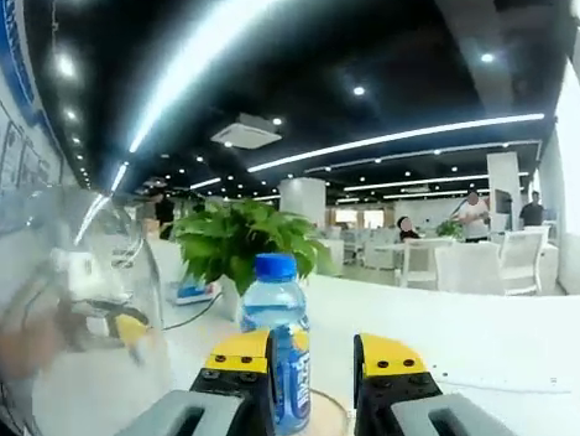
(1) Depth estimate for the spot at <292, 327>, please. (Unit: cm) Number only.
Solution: 22.7
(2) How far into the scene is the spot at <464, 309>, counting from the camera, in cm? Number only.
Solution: 62.7
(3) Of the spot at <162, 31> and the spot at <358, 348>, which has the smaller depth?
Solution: spot at <358, 348>
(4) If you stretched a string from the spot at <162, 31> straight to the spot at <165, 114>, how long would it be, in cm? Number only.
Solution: 175.7
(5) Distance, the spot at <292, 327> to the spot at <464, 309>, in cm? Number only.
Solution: 67.8
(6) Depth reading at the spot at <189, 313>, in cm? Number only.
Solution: 65.8
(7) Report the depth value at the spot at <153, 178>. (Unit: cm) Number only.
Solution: 552.1
